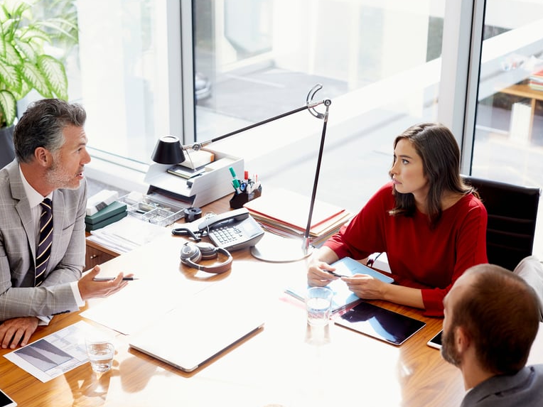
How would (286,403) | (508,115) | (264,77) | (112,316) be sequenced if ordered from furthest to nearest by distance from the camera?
(264,77)
(508,115)
(112,316)
(286,403)

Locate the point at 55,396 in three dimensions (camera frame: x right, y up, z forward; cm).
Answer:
(-60, -54, 199)

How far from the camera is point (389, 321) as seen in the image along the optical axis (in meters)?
2.42

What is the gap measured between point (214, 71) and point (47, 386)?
2887mm

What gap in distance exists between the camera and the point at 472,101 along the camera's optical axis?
3.61m

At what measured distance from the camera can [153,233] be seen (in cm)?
310

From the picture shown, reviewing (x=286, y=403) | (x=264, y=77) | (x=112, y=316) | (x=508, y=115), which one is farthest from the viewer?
(x=264, y=77)

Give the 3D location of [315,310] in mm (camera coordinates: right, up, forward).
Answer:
(142, -348, 2364)

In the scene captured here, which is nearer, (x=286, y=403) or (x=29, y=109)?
(x=286, y=403)

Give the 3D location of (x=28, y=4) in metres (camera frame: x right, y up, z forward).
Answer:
(-1.66, 1.36, 4.87)

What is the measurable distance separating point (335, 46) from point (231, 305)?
2.03 meters

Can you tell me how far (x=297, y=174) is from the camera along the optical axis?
14.7ft

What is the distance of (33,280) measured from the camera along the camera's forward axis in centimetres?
260

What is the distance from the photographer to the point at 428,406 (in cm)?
199

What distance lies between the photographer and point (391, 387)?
2.08 meters

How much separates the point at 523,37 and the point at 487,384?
2.28 metres

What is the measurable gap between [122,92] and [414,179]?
2845mm

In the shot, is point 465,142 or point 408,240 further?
point 465,142

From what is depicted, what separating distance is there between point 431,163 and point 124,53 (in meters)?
2.82

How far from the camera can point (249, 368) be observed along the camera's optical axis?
214 cm

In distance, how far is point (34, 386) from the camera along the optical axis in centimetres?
203

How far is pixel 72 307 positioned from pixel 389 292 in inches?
42.9
